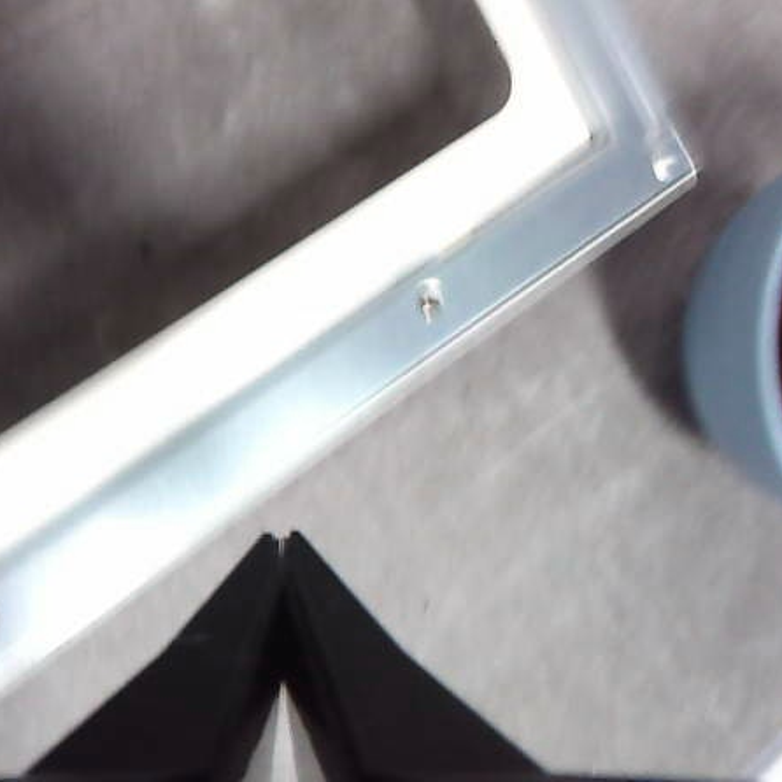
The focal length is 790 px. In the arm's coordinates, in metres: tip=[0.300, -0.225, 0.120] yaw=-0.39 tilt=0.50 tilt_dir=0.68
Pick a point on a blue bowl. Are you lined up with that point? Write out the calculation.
Blue bowl: at (732, 362)
Where the gripper would land: (223, 513)
Error right in the picture ≈ 0.143 m
Error up in the picture ≈ 0.037 m
Picture right, in the arm's axes = (cos(yaw), sin(yaw)) = (cos(-0.39), sin(-0.39)) = (0.925, -0.380)
Picture up, in the arm's axes = (-sin(yaw), cos(yaw)) = (0.380, 0.925)
Move = error right × picture right + error up × picture up = 0.143 × (0.925, -0.380) + 0.037 × (0.380, 0.925) = (0.146, -0.020) m
Target = tip + move = (0.300, -0.225) + (0.146, -0.020) = (0.446, -0.245) m
Length of the move = √(0.146² + (-0.020)²) = 0.147 m
Lined up (within 0.02 m)? 0.147 ≥ 0.02, so no
